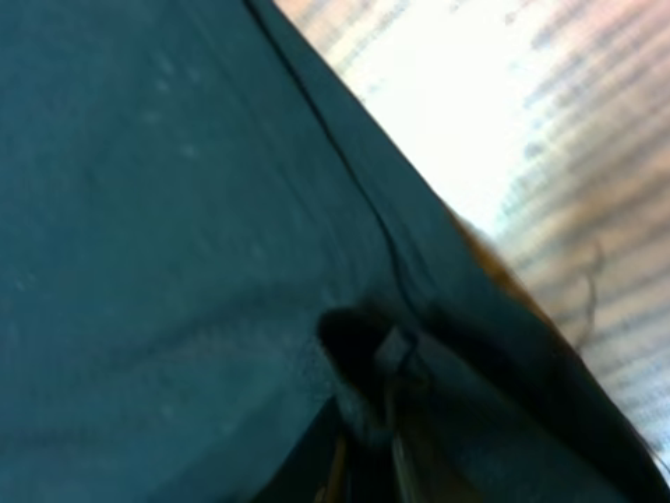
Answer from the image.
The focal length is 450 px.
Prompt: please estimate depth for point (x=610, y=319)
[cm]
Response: 11.4 cm

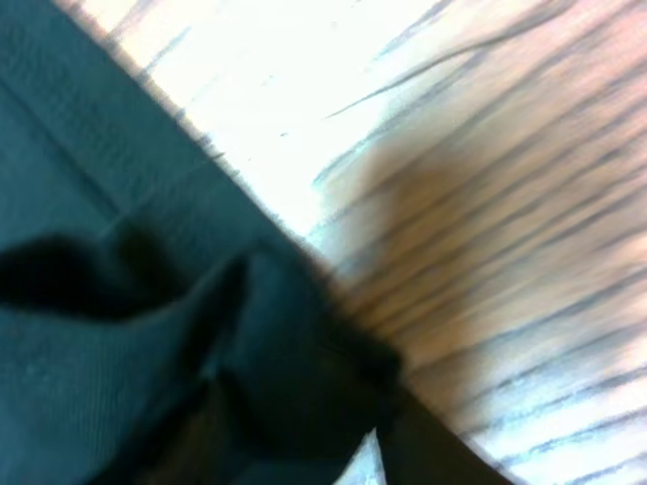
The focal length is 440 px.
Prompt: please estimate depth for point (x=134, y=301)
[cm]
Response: 10.2 cm

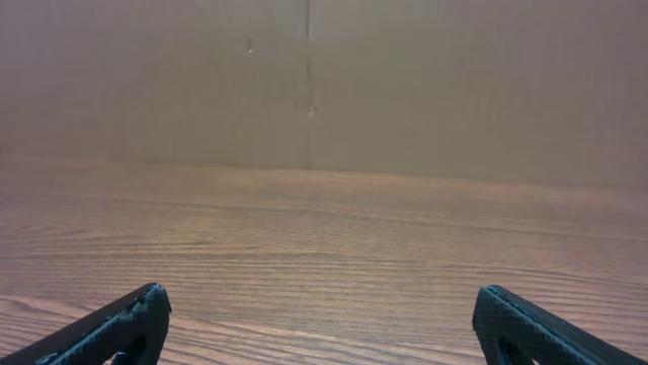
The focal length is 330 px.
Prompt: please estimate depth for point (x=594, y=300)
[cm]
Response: 34.4 cm

